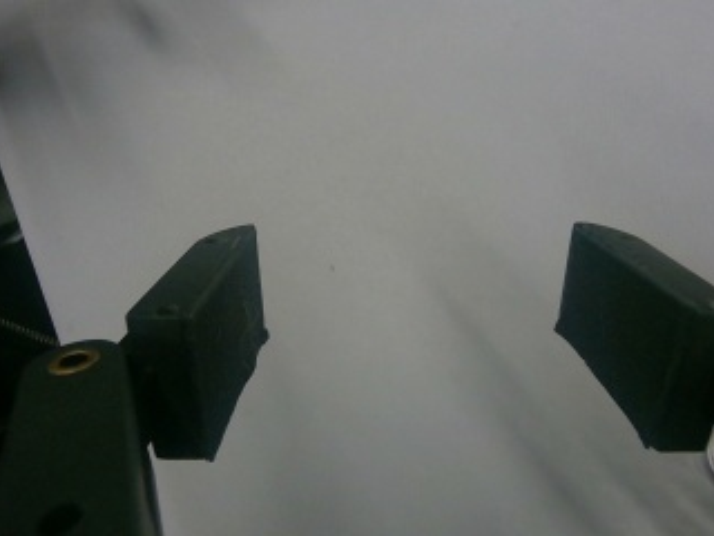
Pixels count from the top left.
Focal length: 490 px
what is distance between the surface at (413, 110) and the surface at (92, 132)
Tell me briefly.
Straight line: 0.180 m.
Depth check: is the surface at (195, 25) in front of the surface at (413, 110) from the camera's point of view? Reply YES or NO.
NO.
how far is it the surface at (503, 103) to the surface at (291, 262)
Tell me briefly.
Around 0.110 m, point to point.
